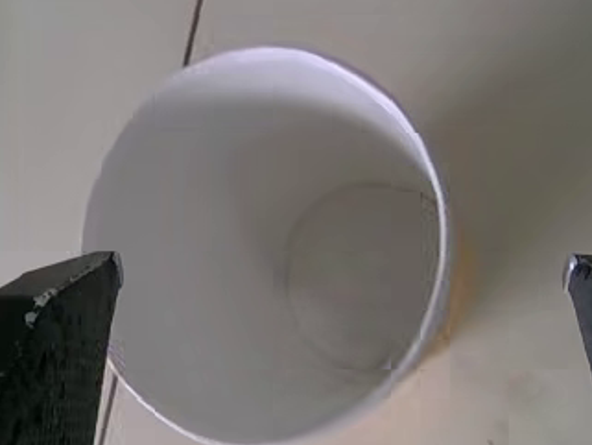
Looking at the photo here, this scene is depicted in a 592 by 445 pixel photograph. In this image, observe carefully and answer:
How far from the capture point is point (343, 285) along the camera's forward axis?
21.1cm

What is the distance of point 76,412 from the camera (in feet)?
0.265

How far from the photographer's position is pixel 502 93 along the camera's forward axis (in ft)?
0.644

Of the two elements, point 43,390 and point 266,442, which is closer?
point 43,390

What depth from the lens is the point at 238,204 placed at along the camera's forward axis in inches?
7.30

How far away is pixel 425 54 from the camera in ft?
0.678

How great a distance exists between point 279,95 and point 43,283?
0.284 feet

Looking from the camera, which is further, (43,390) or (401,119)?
(401,119)

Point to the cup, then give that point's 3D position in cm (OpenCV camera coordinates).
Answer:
(264,240), at (-0.9, 0.5, 20.2)

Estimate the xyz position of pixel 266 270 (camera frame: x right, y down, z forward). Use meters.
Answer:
(-0.009, 0.014, 0.206)

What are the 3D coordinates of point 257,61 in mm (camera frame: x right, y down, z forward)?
(-8, -32, 143)

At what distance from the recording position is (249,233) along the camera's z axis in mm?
194

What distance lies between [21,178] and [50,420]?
20.2 cm

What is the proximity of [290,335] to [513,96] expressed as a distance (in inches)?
3.51

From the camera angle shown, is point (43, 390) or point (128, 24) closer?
point (43, 390)

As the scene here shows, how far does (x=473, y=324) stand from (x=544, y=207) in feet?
0.116

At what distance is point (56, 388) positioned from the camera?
0.074 metres

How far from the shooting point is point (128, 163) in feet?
0.504
